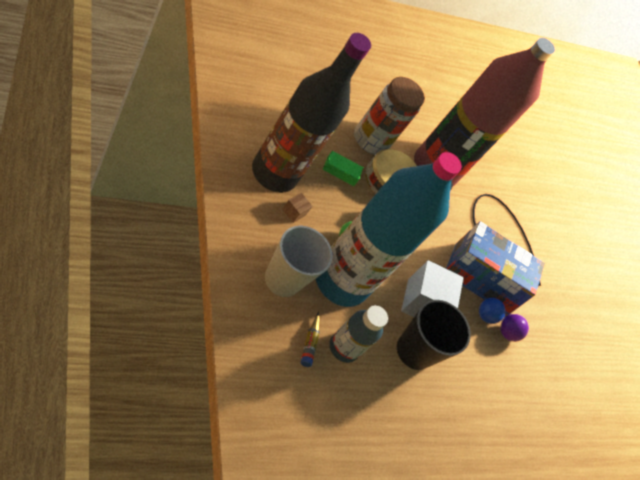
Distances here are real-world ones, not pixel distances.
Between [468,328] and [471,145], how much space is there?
0.30 metres

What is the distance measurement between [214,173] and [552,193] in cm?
63.1

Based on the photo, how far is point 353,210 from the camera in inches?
55.23

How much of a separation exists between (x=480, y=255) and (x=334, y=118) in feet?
1.06

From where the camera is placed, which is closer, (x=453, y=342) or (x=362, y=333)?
(x=362, y=333)

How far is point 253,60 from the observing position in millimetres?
1474

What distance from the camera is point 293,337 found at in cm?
124.7

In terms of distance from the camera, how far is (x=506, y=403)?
4.390 feet

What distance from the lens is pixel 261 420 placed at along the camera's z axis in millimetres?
1166

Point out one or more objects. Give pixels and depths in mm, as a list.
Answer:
- ball [514, 327]: 1367 mm
- bottle [388, 230]: 1149 mm

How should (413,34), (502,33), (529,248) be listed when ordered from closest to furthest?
(529,248) < (413,34) < (502,33)

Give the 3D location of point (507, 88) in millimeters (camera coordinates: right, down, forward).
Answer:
(271, -219, 1312)

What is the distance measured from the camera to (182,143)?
6.580 feet

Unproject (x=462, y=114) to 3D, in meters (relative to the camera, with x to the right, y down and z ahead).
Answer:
(0.218, -0.192, 1.386)

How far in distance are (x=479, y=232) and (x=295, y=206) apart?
287mm

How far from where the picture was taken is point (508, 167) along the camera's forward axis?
159.5cm

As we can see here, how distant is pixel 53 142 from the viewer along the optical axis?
1077 mm
